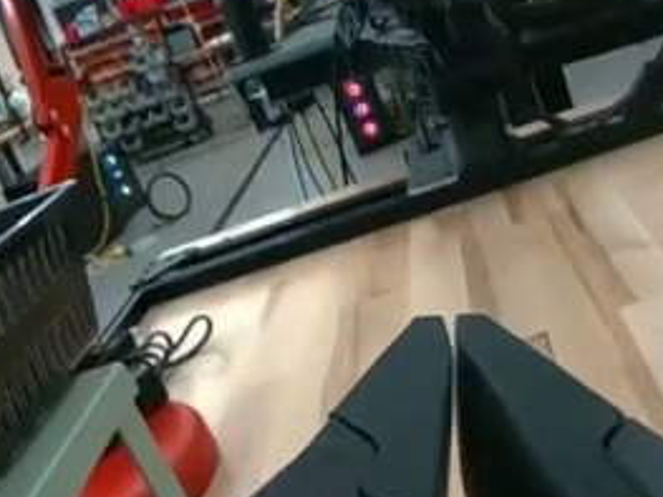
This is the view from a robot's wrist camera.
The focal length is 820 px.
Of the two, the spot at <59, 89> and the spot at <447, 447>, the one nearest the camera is the spot at <447, 447>.
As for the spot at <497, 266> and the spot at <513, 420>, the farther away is the spot at <497, 266>.
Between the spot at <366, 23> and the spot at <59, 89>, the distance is 398 millimeters.
